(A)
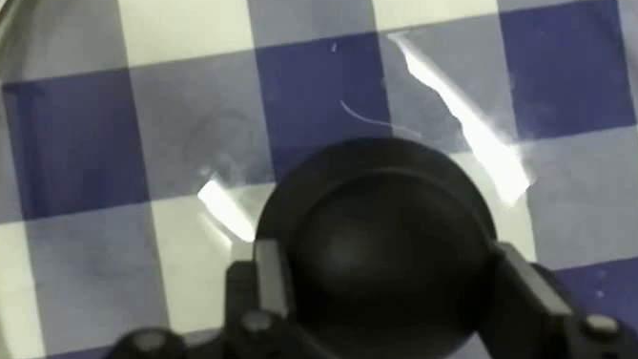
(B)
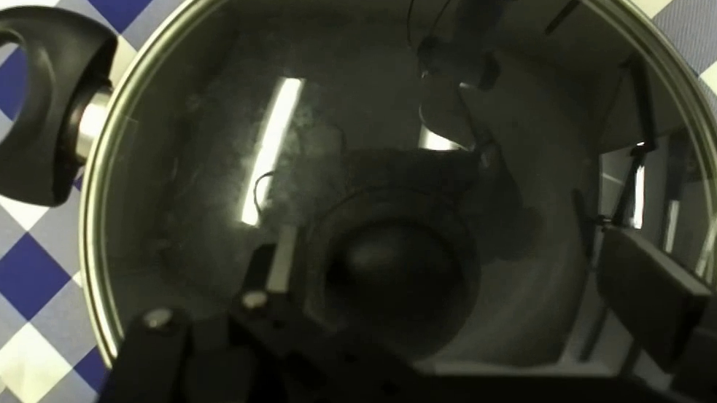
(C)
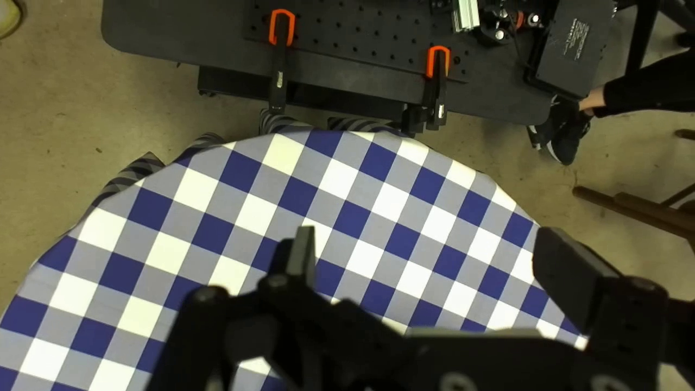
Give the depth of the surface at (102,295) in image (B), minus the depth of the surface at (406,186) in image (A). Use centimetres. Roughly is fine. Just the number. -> 6
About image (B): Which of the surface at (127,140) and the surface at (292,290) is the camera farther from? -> surface at (127,140)
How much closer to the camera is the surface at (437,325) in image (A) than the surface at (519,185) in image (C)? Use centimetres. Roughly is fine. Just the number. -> 130
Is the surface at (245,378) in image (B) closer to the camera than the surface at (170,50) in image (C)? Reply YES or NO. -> YES
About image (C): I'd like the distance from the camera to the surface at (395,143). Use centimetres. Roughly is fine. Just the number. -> 55
